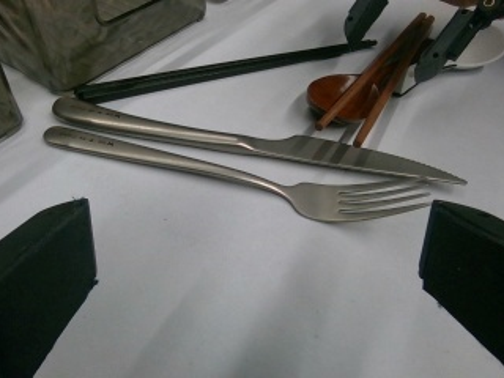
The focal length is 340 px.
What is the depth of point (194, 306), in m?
0.14
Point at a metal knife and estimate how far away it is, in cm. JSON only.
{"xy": [301, 148], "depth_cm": 19.2}
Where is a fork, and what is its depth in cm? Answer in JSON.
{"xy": [331, 203], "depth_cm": 17.3}
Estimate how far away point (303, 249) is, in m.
0.16
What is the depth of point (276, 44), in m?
0.27
